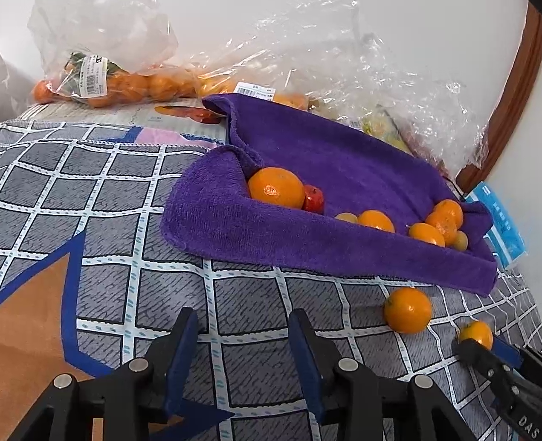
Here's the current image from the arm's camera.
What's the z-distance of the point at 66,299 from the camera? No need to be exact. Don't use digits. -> Nine centimetres.
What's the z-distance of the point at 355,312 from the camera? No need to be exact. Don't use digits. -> Fifteen centimetres.
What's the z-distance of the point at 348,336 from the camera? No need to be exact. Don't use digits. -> Fourteen centimetres.
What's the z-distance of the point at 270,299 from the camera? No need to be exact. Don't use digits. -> Fourteen centimetres.
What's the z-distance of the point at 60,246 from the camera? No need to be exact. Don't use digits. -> Eleven centimetres.
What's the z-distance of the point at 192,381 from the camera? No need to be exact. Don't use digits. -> Nine centimetres.
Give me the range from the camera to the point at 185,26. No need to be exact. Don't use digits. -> Thirty-one centimetres.
